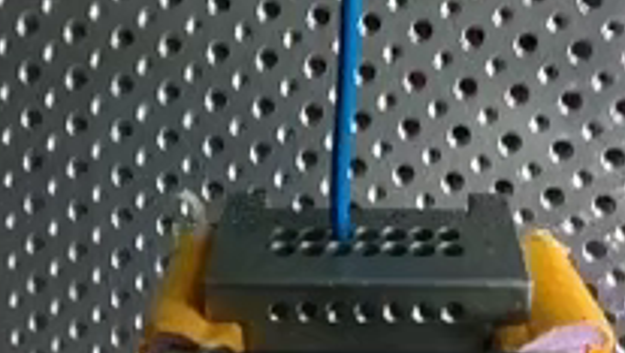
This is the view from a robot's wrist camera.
Does point (544,85) fall at a range of less than 60 cm from the camera?
Yep.

I want to know how far point (454,203) is from the camera.
37.1 cm.

Can you tell me which is farther away, point (508,46) or point (31,140)?
Point (31,140).

How much distance separates the camera from point (575,113)?
34.5 cm.

